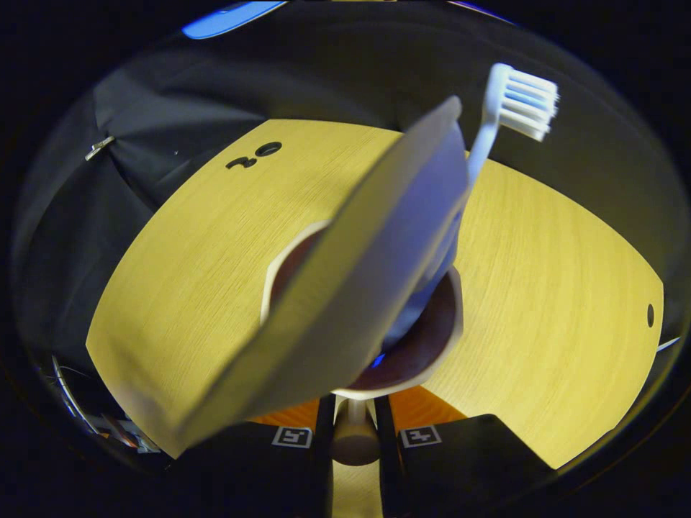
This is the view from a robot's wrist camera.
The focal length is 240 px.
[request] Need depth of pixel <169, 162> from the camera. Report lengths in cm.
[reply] Roughly 50.2 centimeters from the viewpoint.
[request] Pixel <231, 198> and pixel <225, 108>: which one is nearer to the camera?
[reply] pixel <231, 198>
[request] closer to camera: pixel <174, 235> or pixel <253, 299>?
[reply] That's pixel <253, 299>.
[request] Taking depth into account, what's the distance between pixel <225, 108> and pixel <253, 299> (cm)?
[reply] Roughly 53.8 centimeters in a straight line.
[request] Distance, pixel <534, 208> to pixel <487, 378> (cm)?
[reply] Estimated: 28.4 centimeters.
